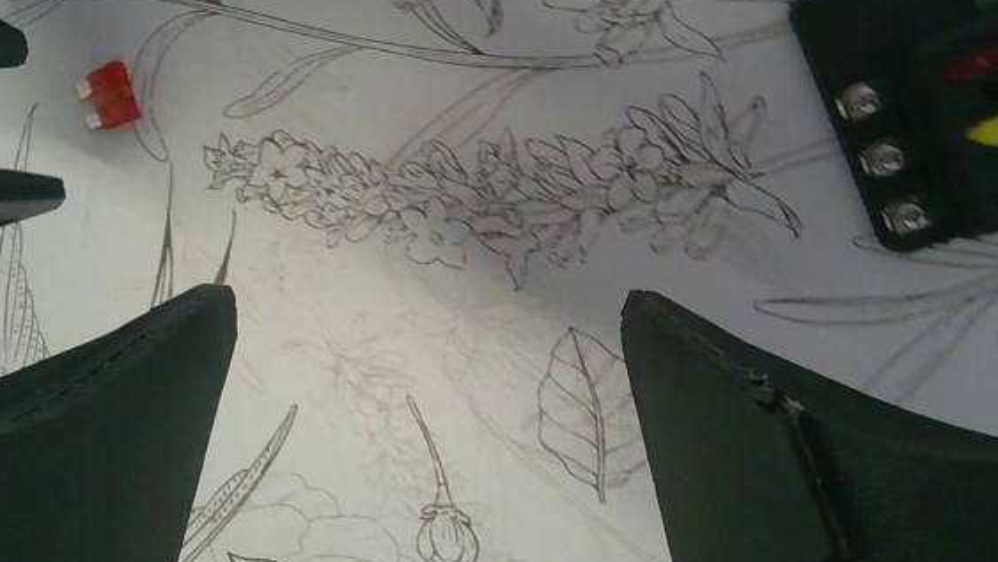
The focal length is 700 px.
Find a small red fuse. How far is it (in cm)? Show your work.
Location: (107, 87)
Endpoints: (98, 69), (116, 126)
Apparent size = sqrt((116 - 98)^2 + (126 - 69)^2) = 60 px
True size: about 1.9 cm
Depth = focal length * true size / apparent size = 700 * 1.9 / 60 = 22.2 cm
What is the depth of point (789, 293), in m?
0.183
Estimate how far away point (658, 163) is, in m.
0.187
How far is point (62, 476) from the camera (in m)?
0.082
